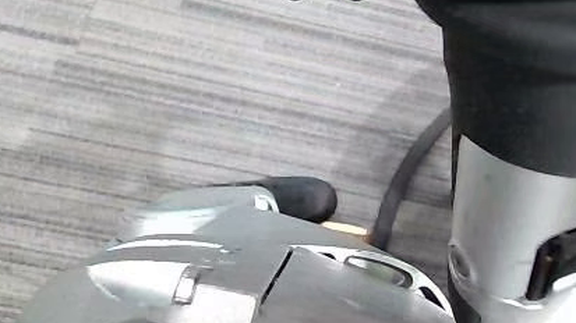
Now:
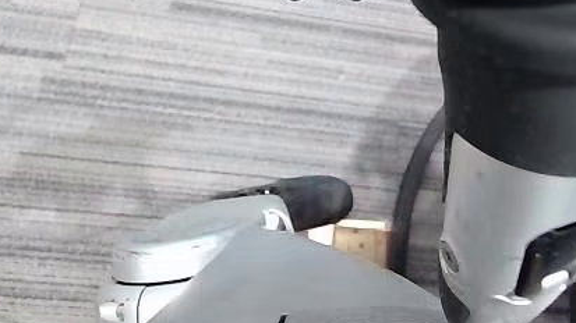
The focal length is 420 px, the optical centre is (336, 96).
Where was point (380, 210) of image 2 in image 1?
[365, 217]
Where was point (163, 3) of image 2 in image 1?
[175, 0]
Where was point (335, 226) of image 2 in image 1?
[319, 226]
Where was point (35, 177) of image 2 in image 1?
[41, 153]
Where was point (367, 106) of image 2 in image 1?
[360, 114]
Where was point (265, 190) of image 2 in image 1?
[254, 184]
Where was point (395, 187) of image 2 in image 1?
[381, 195]
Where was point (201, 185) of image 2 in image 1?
[194, 175]
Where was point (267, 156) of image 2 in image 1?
[258, 153]
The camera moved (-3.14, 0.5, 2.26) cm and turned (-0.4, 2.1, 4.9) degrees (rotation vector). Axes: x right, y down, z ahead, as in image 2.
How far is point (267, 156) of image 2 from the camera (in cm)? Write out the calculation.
Same point in image 1: (258, 153)
Lens distortion: small
Corrected for the turn = (258, 153) rotated by (0.4, -2.1, -4.9) degrees = (247, 158)
Shift in x = 247 - 267 = -20 px
Pixels from centre = 247 - 336 = -89 px
Depth = (focal length · move right - pixels from centre · move ahead) / shift = (420 · (-3.14) - (-89) · 2.26) / (-20) = (-1318.8 - (-201.14)) / (-20) = -1117.66 / (-20) = 55.9 cm
